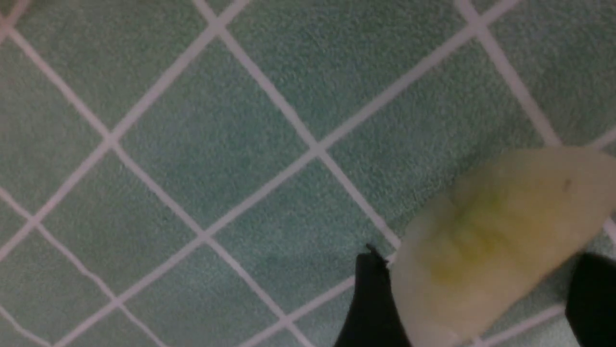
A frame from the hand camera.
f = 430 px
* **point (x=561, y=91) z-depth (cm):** 10.7
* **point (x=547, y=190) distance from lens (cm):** 10.8
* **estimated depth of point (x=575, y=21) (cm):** 10.0
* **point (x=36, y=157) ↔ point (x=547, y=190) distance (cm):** 15.5
